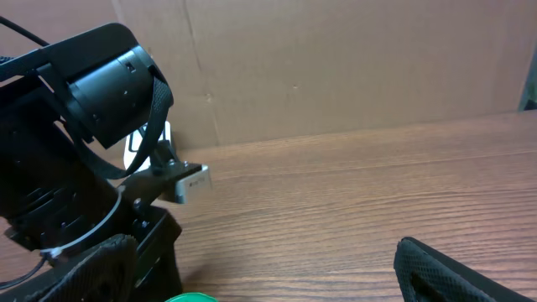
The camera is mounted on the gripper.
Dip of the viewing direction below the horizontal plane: 26°
